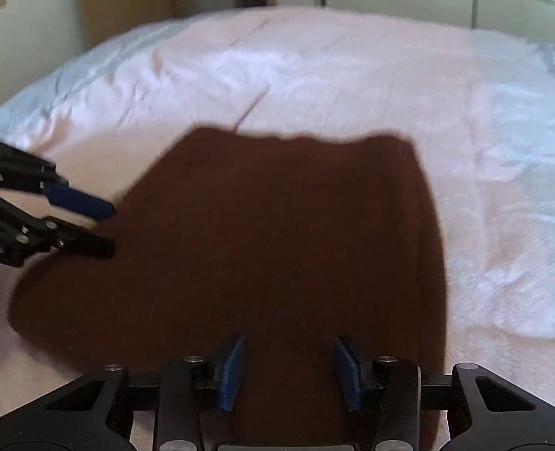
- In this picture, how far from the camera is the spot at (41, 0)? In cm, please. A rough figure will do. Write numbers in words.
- One hundred forty-four centimetres.
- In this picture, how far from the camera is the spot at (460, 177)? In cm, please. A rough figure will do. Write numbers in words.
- Thirty-three centimetres.
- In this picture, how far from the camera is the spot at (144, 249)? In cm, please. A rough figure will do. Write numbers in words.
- Twenty-one centimetres.
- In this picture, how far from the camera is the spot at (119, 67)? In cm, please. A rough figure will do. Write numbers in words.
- Eighty centimetres.
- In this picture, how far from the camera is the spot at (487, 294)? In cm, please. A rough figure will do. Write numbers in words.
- Twenty centimetres.
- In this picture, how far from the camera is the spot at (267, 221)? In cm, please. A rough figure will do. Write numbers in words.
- Twenty-one centimetres.
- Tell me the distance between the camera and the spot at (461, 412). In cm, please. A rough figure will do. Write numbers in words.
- Seven centimetres.
